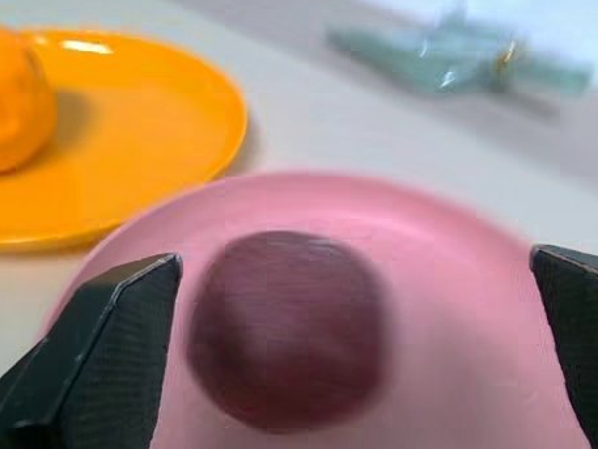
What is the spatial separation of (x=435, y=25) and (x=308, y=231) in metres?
0.376

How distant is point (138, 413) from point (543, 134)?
0.375 m

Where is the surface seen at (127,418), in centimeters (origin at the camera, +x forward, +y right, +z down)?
(7.3, -2.4, 2.8)

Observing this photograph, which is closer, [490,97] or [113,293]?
[113,293]

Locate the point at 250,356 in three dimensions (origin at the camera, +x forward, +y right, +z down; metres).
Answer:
(0.156, -0.015, 0.040)

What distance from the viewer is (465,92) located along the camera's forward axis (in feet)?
1.365

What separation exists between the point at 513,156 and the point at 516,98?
100 millimetres

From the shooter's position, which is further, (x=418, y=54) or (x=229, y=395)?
(x=418, y=54)

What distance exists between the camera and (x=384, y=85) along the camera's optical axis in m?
0.401

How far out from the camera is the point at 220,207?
0.223 metres

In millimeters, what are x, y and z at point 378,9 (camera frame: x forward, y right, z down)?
(545, 84, -225)

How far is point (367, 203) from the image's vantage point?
0.789ft

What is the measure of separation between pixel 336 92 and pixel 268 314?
0.826 feet

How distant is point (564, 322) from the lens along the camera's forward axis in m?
0.088

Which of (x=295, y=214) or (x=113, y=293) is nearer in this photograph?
(x=113, y=293)

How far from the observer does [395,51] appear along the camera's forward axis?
0.439 m

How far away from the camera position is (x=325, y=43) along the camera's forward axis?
1.517ft

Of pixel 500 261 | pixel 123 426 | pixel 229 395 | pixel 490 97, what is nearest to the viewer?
pixel 123 426

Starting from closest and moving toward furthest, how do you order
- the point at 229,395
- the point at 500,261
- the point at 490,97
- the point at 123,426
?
the point at 123,426 < the point at 229,395 < the point at 500,261 < the point at 490,97

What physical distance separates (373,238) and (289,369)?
8.8cm

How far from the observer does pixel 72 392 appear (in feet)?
0.197

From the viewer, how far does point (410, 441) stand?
0.495 ft

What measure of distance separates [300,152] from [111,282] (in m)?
0.235
